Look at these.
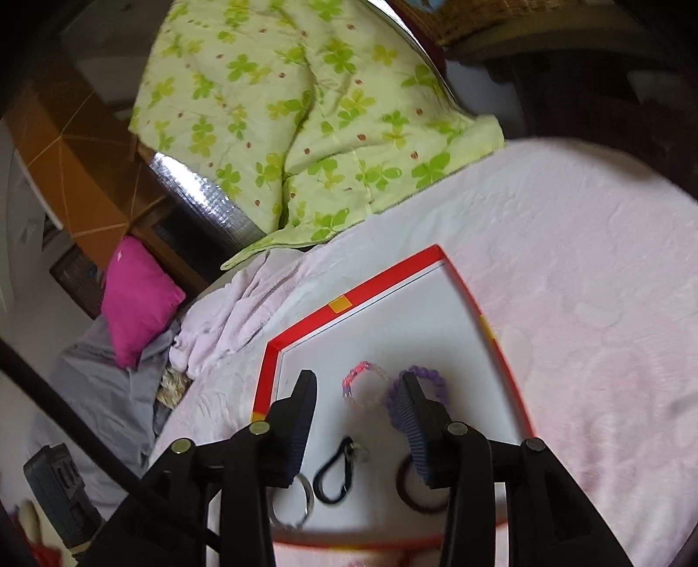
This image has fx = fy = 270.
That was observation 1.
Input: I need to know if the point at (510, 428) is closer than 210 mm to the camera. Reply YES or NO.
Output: YES.
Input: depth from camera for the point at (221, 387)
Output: ~454 mm.
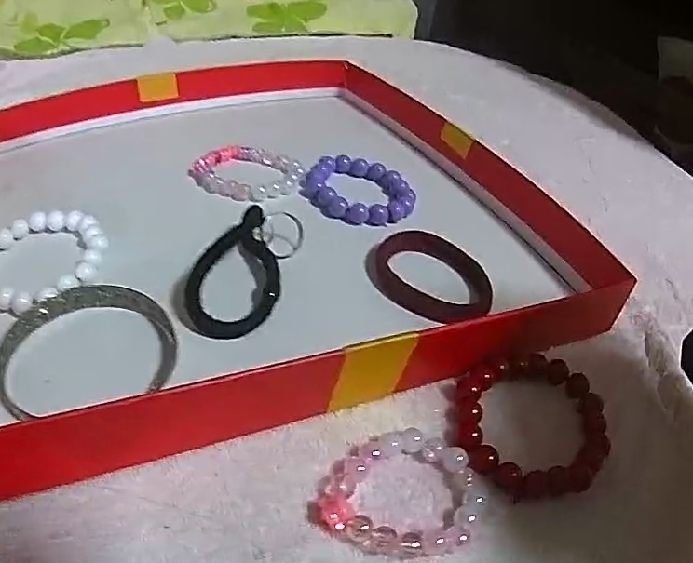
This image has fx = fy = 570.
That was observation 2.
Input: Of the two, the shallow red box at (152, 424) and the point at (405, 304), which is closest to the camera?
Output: The shallow red box at (152, 424).
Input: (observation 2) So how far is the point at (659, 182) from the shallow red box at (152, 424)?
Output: ~469 mm.
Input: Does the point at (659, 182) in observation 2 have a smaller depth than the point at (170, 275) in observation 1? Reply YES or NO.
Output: YES.
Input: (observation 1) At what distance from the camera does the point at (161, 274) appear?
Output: ~690 mm.
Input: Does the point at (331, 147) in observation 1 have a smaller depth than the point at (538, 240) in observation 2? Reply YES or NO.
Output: NO.
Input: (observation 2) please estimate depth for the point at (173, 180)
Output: ~279 mm.
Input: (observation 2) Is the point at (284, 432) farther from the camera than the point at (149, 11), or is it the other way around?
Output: The point at (149, 11).
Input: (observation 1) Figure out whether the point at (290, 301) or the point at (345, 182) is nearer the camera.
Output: The point at (290, 301).
